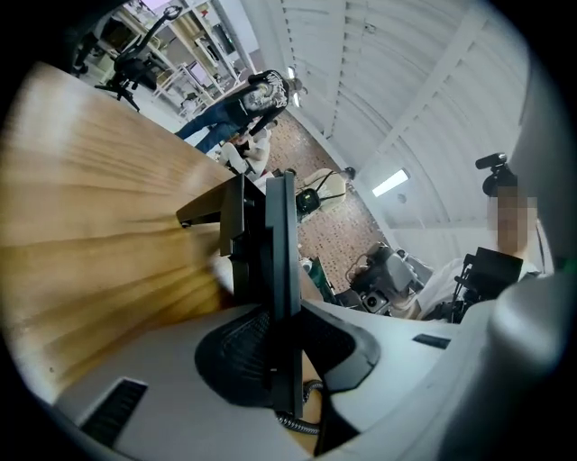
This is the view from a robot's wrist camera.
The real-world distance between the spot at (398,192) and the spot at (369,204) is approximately 0.9 m.
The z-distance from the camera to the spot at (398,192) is 2.4 m.
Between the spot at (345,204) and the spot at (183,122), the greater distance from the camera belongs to the spot at (345,204).
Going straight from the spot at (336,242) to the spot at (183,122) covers 4.4 m.
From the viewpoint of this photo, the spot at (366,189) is 3.3 m away.
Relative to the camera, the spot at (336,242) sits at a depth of 3.4 m.
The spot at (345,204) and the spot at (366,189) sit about 0.7 m from each other.
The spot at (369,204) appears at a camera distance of 3.3 m.
